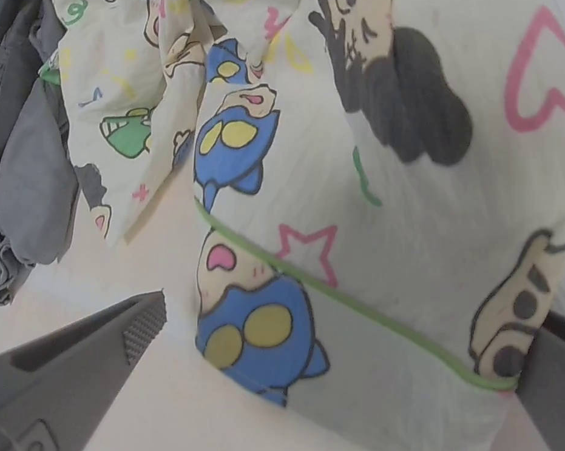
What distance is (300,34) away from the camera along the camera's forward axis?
3.21 inches

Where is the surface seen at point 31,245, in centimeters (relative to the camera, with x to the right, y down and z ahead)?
(-13.8, 1.9, 15.2)

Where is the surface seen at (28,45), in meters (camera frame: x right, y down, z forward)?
(-0.171, -0.103, 0.149)

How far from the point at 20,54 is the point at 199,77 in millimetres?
136

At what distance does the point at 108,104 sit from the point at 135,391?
0.135 meters

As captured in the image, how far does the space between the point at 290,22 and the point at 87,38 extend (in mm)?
133

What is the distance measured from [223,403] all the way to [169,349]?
0.099ft

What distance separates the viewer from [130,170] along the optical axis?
0.141 meters

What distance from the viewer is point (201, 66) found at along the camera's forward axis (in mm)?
133

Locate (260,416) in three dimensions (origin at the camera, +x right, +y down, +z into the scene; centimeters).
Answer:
(-0.8, 6.4, 10.2)

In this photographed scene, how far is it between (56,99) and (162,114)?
0.088m

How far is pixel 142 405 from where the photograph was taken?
122mm

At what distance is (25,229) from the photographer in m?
0.150

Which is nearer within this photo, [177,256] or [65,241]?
[177,256]

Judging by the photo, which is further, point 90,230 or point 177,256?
point 90,230

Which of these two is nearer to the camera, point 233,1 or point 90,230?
point 233,1

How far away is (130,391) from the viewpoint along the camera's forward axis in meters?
0.126

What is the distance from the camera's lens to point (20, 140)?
14.8 centimetres

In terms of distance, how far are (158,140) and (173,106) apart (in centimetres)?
1.8

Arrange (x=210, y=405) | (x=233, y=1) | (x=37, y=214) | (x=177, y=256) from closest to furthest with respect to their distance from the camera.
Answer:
(x=233, y=1) → (x=210, y=405) → (x=177, y=256) → (x=37, y=214)

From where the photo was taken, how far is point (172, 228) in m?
0.135

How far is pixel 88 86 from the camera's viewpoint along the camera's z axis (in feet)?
0.483

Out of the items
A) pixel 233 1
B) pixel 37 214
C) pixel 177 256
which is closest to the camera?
pixel 233 1
